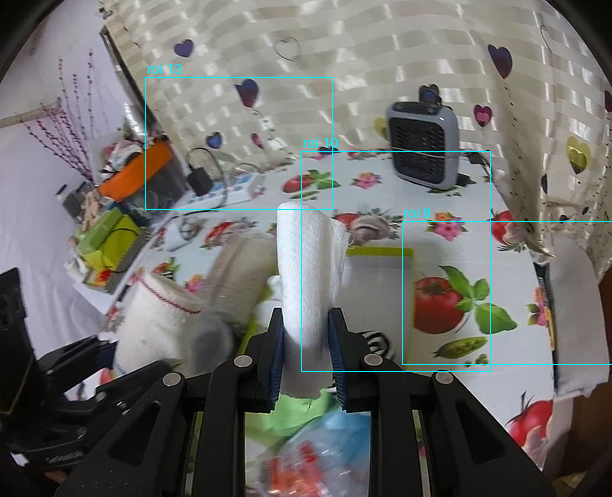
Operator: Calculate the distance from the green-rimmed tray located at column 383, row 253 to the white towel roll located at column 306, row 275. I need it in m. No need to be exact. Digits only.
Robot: 0.16
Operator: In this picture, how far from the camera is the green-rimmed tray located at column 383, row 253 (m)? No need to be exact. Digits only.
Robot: 0.24
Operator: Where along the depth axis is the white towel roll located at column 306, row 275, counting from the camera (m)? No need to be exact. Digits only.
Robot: 0.11
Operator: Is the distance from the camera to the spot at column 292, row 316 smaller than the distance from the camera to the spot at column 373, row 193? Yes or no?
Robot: Yes
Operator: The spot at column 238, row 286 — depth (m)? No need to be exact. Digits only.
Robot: 0.24
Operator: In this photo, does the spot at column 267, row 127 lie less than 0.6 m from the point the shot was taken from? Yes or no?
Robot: Yes
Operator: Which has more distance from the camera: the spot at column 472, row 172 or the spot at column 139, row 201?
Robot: spot at column 139, row 201
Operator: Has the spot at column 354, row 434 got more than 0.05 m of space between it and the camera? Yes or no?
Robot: Yes
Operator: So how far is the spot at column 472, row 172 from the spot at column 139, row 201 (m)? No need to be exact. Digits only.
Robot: 0.85
